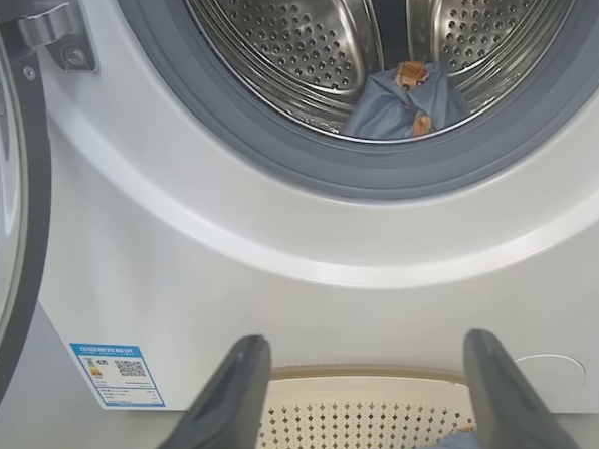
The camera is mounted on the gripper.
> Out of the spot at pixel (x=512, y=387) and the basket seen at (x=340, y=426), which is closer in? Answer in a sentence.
Comparing the spot at pixel (x=512, y=387) and the basket seen at (x=340, y=426), the smaller distance from the camera belongs to the spot at pixel (x=512, y=387).
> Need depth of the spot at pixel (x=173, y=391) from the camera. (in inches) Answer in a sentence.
The distance from the camera to the spot at pixel (x=173, y=391) is 21.1 inches.
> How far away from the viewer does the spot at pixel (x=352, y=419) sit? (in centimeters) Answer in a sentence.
The camera is separated from the spot at pixel (x=352, y=419) by 48.8 centimeters.
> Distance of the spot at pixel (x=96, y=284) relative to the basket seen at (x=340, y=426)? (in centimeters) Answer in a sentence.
Going straight from the basket seen at (x=340, y=426) to the spot at pixel (x=96, y=284) covers 26.7 centimeters.
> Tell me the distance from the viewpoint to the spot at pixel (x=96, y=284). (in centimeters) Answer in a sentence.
The camera is separated from the spot at pixel (x=96, y=284) by 45.0 centimeters.
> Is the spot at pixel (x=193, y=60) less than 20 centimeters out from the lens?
Nope.
